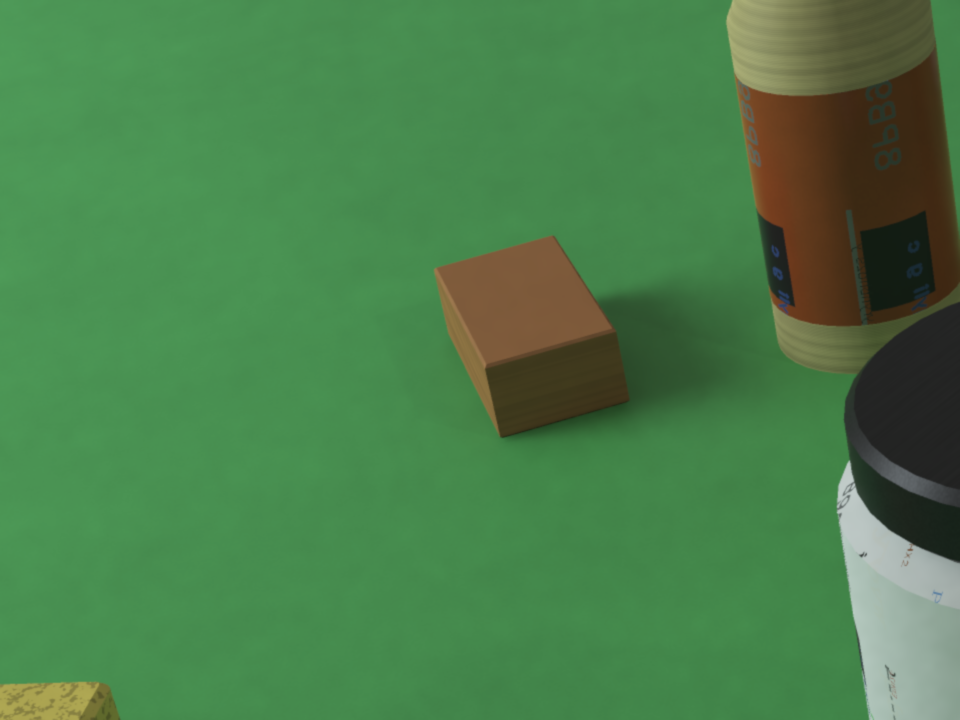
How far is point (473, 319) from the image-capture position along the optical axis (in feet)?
2.304

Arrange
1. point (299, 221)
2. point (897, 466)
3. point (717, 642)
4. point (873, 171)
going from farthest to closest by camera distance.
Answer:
point (299, 221), point (873, 171), point (717, 642), point (897, 466)

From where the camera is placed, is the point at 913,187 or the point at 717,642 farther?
the point at 913,187

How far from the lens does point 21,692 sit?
576mm

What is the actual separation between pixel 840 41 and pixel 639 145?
0.218m

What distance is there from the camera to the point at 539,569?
0.625 m

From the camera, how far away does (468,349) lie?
0.704 m

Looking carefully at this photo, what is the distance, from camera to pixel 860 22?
63.3 cm

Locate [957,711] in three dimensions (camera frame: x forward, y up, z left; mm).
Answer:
(420, -60, -81)

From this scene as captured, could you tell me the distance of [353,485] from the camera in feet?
2.233

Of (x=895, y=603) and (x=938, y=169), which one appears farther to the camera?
(x=938, y=169)

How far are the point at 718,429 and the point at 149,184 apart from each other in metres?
0.312

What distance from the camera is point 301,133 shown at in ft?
3.017

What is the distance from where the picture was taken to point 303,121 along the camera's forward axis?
0.930m

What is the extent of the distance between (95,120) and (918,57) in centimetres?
42.5

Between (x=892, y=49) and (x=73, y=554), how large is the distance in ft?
0.849

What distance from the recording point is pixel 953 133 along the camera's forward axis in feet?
2.642

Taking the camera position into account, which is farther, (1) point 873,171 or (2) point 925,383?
(1) point 873,171

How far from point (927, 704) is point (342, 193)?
469 mm

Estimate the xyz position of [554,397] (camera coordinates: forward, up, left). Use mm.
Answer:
(685, -10, -21)

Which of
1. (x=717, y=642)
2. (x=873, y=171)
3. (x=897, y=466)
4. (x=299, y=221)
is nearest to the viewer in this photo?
(x=897, y=466)

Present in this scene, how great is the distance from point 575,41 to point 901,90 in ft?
1.038

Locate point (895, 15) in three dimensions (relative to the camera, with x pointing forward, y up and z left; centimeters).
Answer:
(63.6, 8.9, -10.7)
